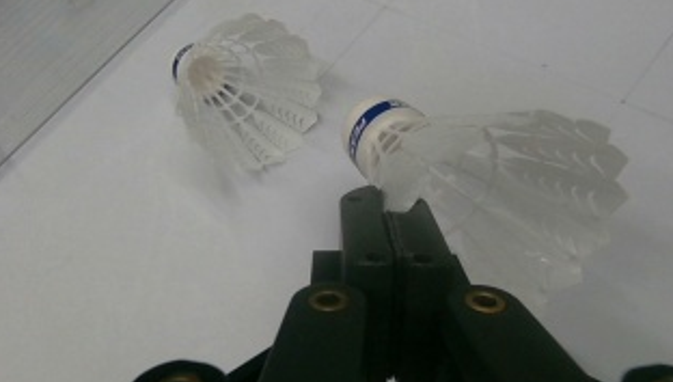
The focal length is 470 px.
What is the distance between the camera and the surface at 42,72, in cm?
Looking through the camera, the surface at 42,72 is about 29.2 centimeters away.
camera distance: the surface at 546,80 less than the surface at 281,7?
yes
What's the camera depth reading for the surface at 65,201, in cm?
As far as I can tell, the surface at 65,201 is 23.7 centimeters from the camera.
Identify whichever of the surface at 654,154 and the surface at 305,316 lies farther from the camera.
Out of the surface at 654,154 and the surface at 305,316, the one further from the camera is the surface at 654,154.
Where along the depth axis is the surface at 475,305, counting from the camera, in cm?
The camera's distance to the surface at 475,305 comes out to 7.3 centimeters.
